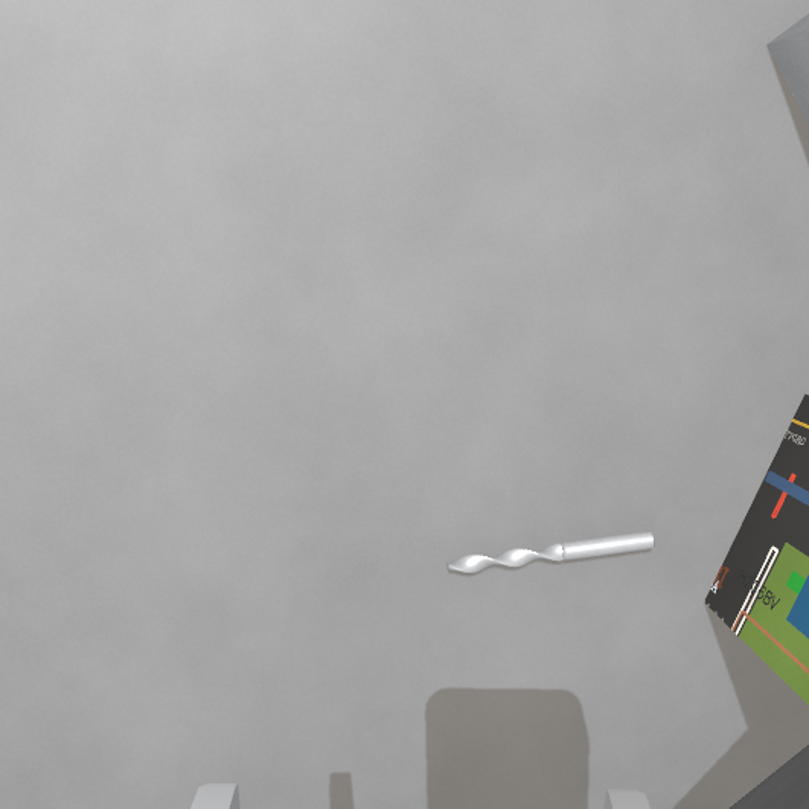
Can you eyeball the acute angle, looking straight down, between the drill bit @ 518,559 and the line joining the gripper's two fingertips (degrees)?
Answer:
6
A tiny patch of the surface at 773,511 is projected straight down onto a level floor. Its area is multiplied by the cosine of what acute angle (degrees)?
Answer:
90
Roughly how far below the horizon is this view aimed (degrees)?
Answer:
76
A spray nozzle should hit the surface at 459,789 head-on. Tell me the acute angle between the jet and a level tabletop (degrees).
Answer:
90
